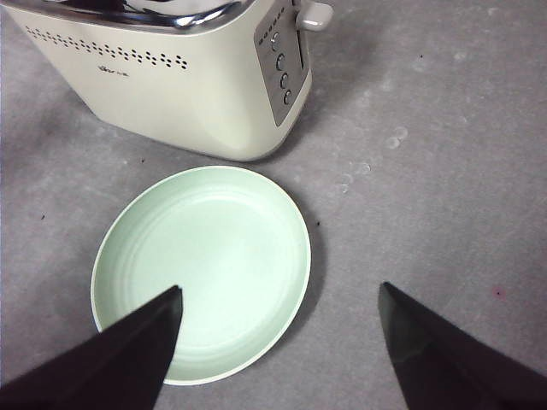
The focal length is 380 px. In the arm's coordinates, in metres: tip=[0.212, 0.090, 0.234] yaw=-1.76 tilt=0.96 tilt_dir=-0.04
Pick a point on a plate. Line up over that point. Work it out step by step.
Plate: at (206, 266)
Going straight down, the gripper lands at: (335, 388)
Offset right in the picture ≈ -0.113 m
Offset up in the picture ≈ 0.105 m
Picture right, in the arm's axes = (cos(yaw), sin(yaw)) = (cos(-1.76), sin(-1.76)) = (-0.188, -0.982)
Picture up, in the arm's axes = (-sin(yaw), cos(yaw)) = (0.982, -0.188)
Move = offset right × picture right + offset up × picture up = -0.113 × (-0.188, -0.982) + 0.105 × (0.982, -0.188) = (0.124, 0.091) m
New position = tip + move = (0.212, 0.090) + (0.124, 0.091) = (0.336, 0.181) m
Length of the move = √(0.124² + 0.091²) = 0.154 m
Lined up before the move (within 0.02 m)? 0.154 ≥ 0.02, so no
